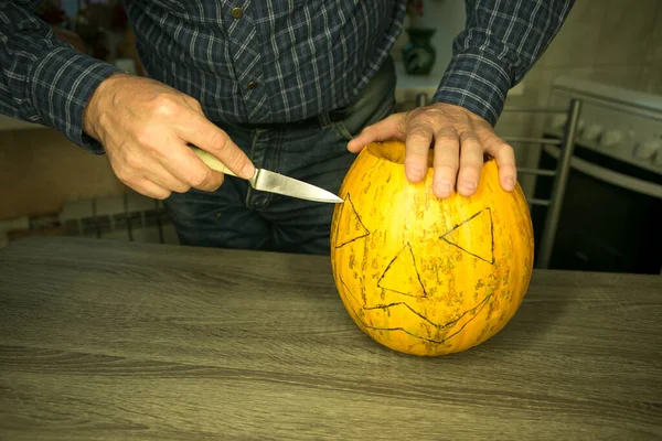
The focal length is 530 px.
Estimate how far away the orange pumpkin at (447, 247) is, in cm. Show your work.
Edges: (402, 143), (402, 353)
Actual size ≈ 25.0 cm
Size in the image = 353 - 143 = 210 px
Distance from the camera = focal length · actual size / size in the image = 530 · 25.0 / 210 = 63.1 cm
